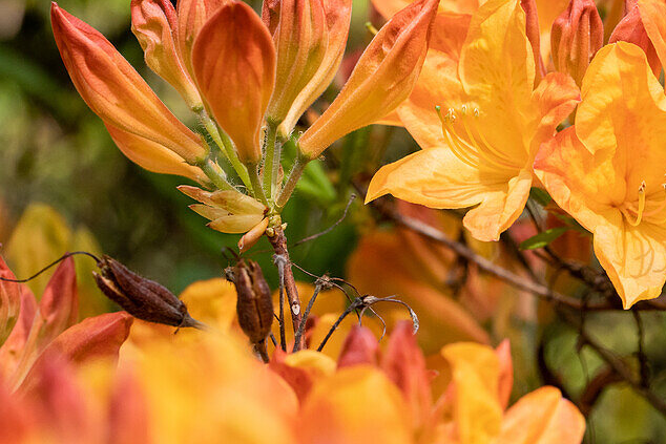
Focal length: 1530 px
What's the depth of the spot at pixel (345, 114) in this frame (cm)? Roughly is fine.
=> 31 centimeters.
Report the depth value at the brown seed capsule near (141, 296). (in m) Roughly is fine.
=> 0.29 meters.
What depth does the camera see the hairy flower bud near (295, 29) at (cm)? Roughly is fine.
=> 30 centimeters.
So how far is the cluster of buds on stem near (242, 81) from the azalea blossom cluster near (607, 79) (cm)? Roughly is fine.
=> 7 centimeters.
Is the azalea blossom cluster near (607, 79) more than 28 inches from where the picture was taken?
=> No.
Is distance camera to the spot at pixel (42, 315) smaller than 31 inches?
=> Yes.
